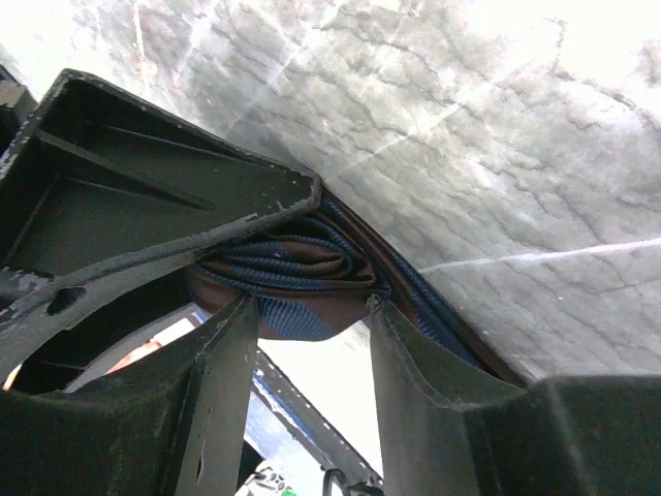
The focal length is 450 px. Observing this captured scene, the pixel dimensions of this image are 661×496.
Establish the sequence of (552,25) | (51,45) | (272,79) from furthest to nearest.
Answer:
(51,45)
(272,79)
(552,25)

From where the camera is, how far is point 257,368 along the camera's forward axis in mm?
386

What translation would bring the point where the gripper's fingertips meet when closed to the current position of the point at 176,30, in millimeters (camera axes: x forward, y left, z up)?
(10, 50, 96)

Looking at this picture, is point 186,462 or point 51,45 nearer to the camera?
point 186,462

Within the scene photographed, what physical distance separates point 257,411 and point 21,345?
429 millimetres

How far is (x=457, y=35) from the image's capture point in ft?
0.288

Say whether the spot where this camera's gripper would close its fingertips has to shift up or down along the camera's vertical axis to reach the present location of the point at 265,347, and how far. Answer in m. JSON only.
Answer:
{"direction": "down", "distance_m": 0.056}

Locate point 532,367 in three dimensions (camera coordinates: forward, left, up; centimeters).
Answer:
(13.2, -6.0, -3.5)

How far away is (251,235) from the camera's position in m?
0.144

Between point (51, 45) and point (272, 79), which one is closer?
point (272, 79)

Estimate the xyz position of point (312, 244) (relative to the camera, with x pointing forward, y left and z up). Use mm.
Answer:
(148, 6, 1)

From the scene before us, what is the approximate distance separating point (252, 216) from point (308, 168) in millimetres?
30

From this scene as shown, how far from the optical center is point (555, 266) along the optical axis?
0.105 metres

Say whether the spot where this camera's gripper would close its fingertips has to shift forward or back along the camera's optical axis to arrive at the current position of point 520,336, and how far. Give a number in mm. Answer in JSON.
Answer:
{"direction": "back", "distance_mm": 22}

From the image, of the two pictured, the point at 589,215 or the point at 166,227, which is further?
the point at 166,227

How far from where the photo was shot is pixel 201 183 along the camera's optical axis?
13.6cm

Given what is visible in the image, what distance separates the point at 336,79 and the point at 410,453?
3.58 inches

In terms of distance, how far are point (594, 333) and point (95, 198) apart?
136 mm

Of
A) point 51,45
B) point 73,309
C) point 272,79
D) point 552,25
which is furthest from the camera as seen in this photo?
point 51,45

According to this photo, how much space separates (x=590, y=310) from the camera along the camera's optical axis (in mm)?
105

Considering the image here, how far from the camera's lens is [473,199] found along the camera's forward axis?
0.361ft

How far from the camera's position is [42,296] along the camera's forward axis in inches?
3.95

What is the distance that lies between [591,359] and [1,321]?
5.46 inches

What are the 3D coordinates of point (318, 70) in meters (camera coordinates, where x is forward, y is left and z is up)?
(0.120, 0.003, 0.048)

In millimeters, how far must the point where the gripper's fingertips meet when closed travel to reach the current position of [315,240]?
21

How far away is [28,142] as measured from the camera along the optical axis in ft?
0.367

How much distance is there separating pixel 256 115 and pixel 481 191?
8.5cm
